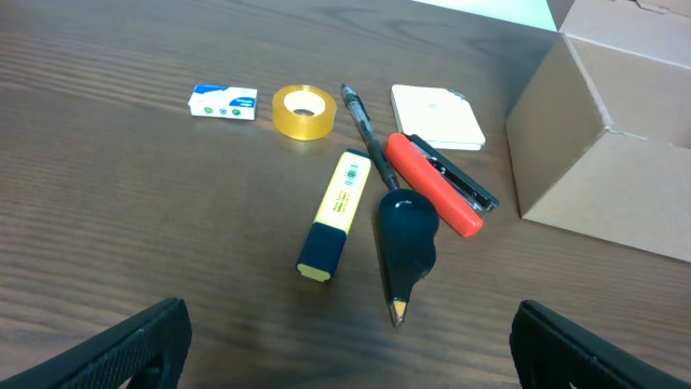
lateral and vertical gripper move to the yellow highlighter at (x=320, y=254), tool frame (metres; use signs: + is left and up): (0.02, -0.06)
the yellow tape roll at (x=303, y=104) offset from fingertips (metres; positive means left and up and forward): (0.04, 0.01, 0.24)
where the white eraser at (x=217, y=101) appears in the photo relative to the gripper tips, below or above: above
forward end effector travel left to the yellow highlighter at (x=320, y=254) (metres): 0.11
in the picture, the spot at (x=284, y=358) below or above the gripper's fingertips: below
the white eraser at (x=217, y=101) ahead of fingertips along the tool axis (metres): 0.23
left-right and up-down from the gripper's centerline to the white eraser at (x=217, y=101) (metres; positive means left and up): (0.11, 0.01)
